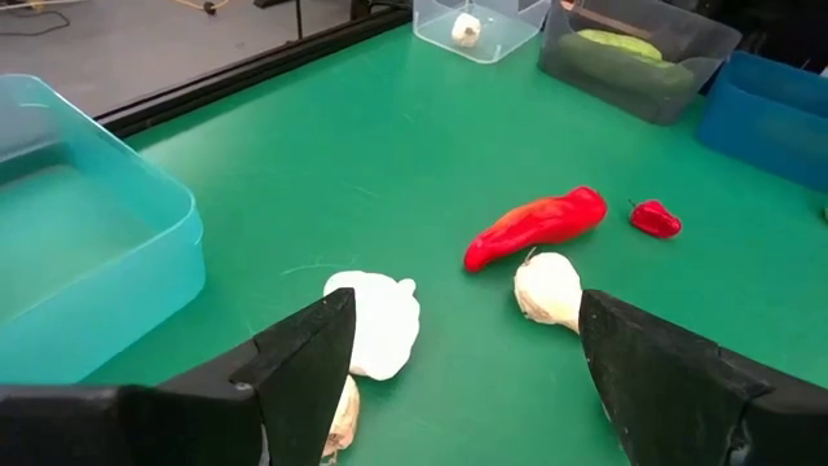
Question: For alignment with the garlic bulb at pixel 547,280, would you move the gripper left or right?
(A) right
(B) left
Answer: (A) right

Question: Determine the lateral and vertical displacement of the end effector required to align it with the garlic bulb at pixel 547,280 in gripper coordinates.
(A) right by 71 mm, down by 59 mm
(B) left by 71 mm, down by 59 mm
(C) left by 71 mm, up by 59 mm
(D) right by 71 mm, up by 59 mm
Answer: (A) right by 71 mm, down by 59 mm

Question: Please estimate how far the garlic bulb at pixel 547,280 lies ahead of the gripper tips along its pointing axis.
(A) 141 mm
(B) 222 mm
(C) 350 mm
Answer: (A) 141 mm

